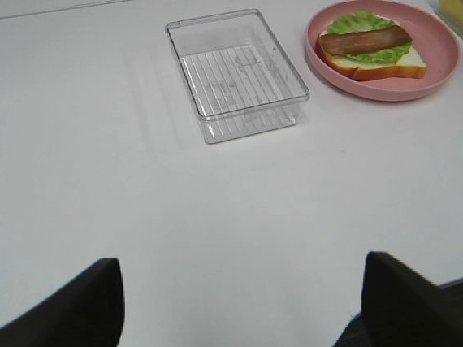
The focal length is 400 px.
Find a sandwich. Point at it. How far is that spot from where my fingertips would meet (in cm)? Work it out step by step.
Where the fingertips would meet: at (240, 282), depth ≈ 12.1 cm
Sandwich: at (365, 46), depth ≈ 54.7 cm
Ahead = object depth - fingertip depth = 54.7 - 12.1 = 42.6 cm
Right of the fingertips ≈ 17.0 cm
Down from the fingertips ≈ -20.9 cm
Straight-line distance = √(ahead² + right² + down²) = √(42.6² + 17.0² + (-20.9)²) = 50.4 cm
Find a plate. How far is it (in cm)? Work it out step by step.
Pixel: (435, 44)
Edge pixels: (306, 50), (459, 50)
Size in the image = 459 - 306 = 153 px
True size ≈ 20.4 cm
Depth = focal length · true size / size in the image = 400 · 20.4 / 153 = 53.3 cm
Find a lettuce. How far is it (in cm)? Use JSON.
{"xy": [361, 20], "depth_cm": 59.0}
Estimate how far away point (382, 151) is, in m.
0.47
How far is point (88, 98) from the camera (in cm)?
51.8
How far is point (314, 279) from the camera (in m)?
0.38
